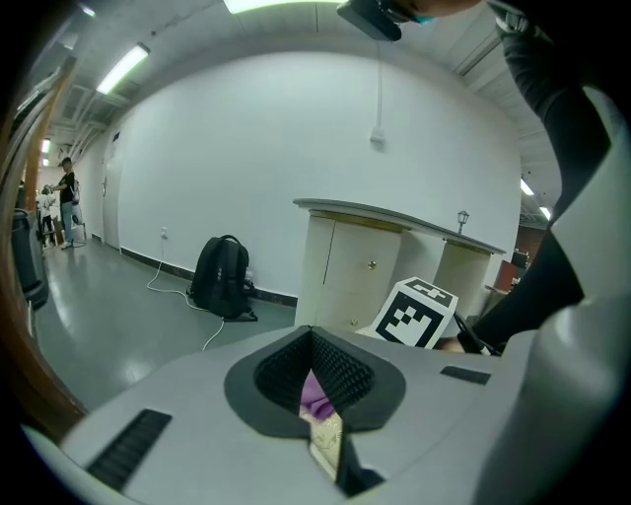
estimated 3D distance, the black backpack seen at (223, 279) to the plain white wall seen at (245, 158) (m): 0.841
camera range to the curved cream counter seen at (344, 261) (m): 0.464
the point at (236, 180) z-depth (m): 0.932
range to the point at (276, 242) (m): 1.007
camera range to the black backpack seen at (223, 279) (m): 0.851
